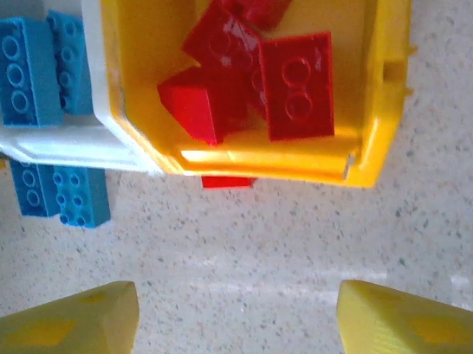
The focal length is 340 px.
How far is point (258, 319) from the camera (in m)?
0.252
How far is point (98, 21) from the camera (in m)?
0.145
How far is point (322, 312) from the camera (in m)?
0.233
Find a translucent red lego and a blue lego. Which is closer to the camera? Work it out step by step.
Translucent red lego: at (296, 63), depth ~ 15.5 cm
Blue lego: at (19, 41), depth ~ 20.0 cm
Depths: 15.5 < 20.0
Closer to the camera: translucent red lego
